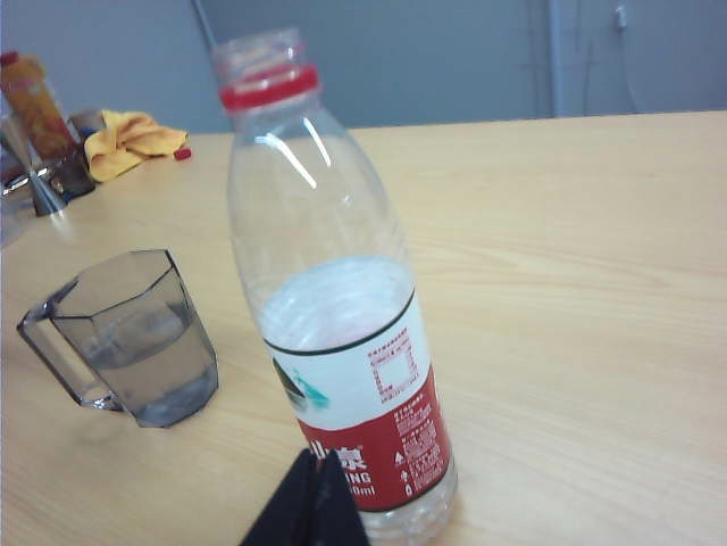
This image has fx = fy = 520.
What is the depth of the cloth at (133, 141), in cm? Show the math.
Physical span ≈ 10.1 cm
Endpoints: (122, 112), (141, 162)
Apparent span = √((141 - 122)² + (162 - 112)²) = 53 px
Distance from the camera = focal length × physical span / apparent span = 520 × 10.1 / 53 = 99.1 cm
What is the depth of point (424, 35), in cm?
190.2
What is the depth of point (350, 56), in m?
2.078
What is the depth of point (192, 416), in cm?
35.6
